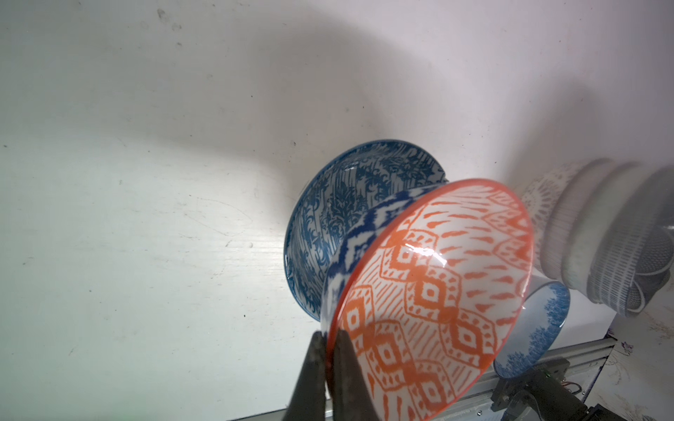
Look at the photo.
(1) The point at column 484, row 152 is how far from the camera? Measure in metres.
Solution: 0.230 metres.
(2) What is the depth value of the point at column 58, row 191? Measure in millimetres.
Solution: 130 millimetres.
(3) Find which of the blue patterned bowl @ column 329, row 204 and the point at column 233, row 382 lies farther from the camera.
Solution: The point at column 233, row 382.
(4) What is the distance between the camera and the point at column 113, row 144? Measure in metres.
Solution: 0.132 metres.
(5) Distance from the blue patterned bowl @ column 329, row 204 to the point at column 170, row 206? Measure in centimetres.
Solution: 10.4 centimetres.
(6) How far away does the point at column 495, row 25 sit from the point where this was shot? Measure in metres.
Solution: 0.193 metres.
